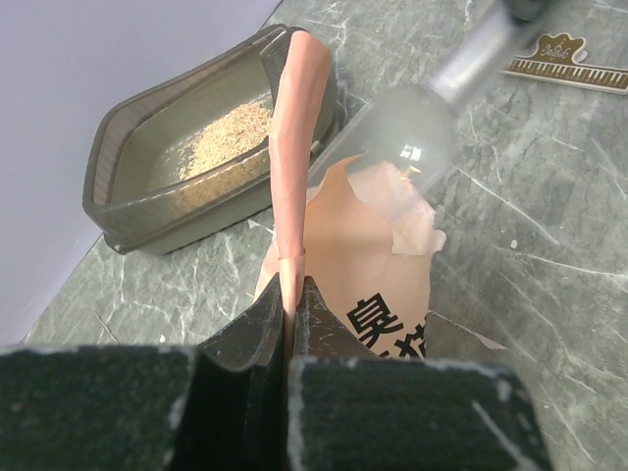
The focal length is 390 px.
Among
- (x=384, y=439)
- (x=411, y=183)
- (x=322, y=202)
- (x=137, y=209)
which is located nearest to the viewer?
(x=384, y=439)

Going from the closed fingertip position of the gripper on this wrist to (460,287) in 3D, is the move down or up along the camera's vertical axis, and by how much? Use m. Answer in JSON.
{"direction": "down", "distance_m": 0.025}

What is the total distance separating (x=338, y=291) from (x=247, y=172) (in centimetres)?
27.6

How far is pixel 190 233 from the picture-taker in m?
0.483

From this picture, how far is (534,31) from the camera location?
18.3cm

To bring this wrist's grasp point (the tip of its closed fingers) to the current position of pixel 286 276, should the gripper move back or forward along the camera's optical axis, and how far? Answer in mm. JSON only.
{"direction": "back", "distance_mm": 28}

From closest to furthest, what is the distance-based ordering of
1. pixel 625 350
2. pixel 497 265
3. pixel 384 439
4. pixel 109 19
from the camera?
pixel 384 439 → pixel 625 350 → pixel 497 265 → pixel 109 19

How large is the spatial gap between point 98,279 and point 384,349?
544 millimetres

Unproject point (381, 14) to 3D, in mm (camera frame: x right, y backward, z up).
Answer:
(102, -568, 334)

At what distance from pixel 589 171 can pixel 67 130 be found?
2.187 feet

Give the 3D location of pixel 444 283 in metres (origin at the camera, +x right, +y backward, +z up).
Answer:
(0.116, -0.338, -0.040)

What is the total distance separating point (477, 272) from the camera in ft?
1.079

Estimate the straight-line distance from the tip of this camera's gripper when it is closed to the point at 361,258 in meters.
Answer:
0.036

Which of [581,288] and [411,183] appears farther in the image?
[581,288]

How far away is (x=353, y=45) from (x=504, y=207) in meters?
0.355

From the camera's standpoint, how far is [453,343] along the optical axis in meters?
0.311

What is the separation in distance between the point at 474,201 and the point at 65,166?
58.8 centimetres

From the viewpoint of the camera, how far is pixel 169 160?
637mm

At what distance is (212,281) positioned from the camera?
47.2 centimetres

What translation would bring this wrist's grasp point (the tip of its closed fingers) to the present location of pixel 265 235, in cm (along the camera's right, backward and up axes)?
(-5.1, -31.6, 2.1)

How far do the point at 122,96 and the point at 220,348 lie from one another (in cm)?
66.2

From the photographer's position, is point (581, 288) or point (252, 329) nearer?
point (252, 329)

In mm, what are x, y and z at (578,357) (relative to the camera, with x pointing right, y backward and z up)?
(188, -269, -85)

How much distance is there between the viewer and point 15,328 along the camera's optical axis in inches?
23.91

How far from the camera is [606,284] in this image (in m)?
0.282

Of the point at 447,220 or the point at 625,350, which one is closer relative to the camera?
the point at 625,350

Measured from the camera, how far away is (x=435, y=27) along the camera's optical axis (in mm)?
499
